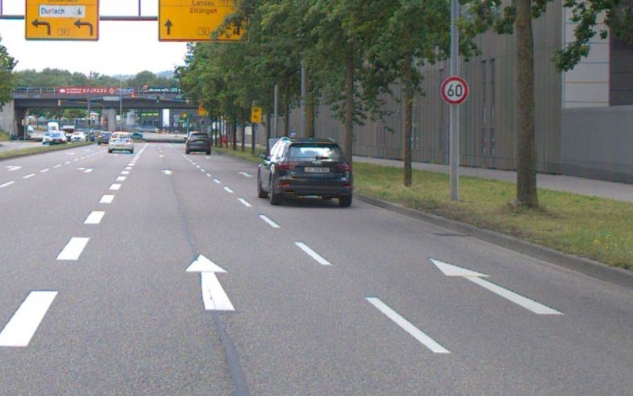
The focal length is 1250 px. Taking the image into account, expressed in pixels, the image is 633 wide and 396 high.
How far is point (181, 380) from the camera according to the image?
24.9 feet

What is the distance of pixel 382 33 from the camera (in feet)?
112

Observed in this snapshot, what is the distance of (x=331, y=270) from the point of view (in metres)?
14.2

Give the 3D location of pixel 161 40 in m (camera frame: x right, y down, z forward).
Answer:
(-6.74, -6.54, 54.02)

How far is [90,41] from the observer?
2112 inches

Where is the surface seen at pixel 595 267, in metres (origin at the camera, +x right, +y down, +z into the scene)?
(3.19, 0.76, 14.89)

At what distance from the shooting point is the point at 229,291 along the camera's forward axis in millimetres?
11869

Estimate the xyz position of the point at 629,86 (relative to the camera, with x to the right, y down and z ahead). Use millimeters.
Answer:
(10164, -3509, 42018)

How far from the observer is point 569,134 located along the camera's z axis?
41.1m

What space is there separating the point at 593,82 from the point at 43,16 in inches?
948

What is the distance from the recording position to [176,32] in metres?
54.1

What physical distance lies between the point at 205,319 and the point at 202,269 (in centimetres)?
381

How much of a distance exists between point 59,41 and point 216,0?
23.4 feet

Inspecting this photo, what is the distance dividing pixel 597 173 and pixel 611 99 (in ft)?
13.9

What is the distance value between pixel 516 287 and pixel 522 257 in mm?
3506

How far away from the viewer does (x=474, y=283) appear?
13214mm

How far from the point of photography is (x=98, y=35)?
53.7m

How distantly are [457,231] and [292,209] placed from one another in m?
6.02
